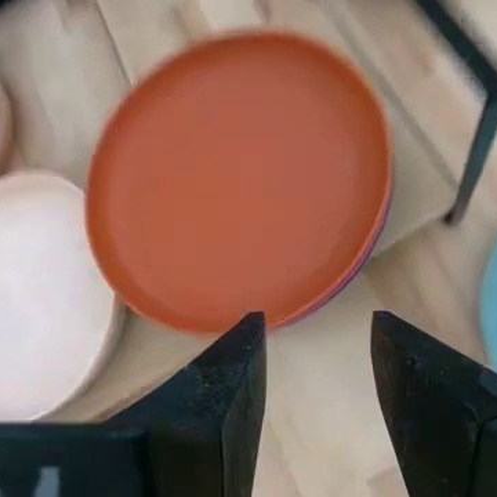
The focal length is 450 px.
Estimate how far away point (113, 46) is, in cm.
44.6
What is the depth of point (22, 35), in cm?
48.7
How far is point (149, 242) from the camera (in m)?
0.299
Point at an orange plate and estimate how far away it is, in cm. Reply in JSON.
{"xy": [243, 174], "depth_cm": 29.5}
